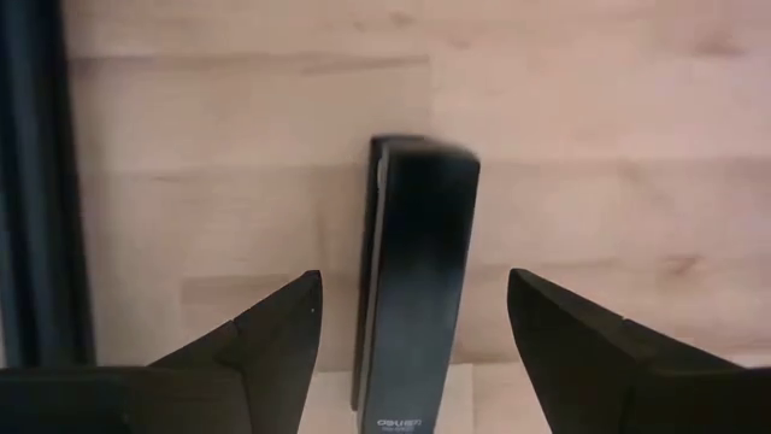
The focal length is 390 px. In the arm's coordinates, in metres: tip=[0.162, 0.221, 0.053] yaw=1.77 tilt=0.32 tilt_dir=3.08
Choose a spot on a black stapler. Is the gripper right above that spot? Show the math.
Black stapler: at (415, 289)
Going straight down, the gripper lands at: (413, 277)
Offset right in the picture: about 0.000 m
Offset up in the picture: about -0.004 m
Picture right, in the arm's axes = (cos(yaw), sin(yaw)) = (cos(1.77), sin(1.77)) = (-0.198, 0.980)
Picture up, in the arm's axes = (-sin(yaw), cos(yaw)) = (-0.980, -0.198)
Move = offset right * picture right + offset up * picture up = 0.000 * (-0.198, 0.980) + (-0.004) * (-0.980, -0.198) = (0.004, 0.001) m
New position = tip + move = (0.162, 0.221) + (0.004, 0.001) = (0.166, 0.222) m
Distance to move = sqrt(0.004^2 + 0.001^2) = 0.004 m
Lined up (within 0.02 m)? 0.004 < 0.02, so yes
